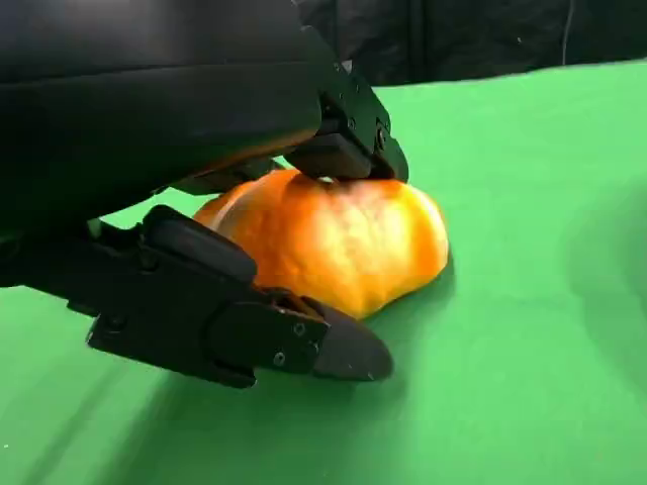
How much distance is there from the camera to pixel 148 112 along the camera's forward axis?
61 millimetres

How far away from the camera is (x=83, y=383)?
0.490 ft

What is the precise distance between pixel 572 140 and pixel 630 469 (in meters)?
0.219

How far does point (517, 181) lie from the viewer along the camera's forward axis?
0.731 ft

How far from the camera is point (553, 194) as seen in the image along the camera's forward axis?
0.205 metres

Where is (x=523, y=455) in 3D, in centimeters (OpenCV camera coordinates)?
(5.0, 5.4, 10.1)

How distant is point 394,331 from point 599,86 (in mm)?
321

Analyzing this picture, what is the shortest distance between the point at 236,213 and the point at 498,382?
9.6 cm

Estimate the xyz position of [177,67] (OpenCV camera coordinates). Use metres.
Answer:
(-0.025, -0.029, 0.064)

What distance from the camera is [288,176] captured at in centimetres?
13.2

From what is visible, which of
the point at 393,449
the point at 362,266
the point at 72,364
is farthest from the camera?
the point at 72,364

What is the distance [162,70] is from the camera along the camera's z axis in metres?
0.063

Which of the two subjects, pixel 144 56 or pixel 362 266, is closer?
pixel 144 56

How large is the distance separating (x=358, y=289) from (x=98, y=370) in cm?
10.8

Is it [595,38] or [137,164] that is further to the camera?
[595,38]

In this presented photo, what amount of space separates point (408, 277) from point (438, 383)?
0.122 feet

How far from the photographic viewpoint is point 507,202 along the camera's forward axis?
20.6 centimetres

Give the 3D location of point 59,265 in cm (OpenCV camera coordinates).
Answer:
(-4.9, 0.4, 7.1)

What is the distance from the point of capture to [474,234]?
0.612 ft

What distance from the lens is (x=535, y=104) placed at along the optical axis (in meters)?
0.321

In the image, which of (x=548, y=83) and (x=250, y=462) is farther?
(x=548, y=83)

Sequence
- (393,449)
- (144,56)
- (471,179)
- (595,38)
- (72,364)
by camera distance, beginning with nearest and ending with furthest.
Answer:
1. (144,56)
2. (393,449)
3. (72,364)
4. (471,179)
5. (595,38)

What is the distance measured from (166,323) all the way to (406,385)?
0.077 meters
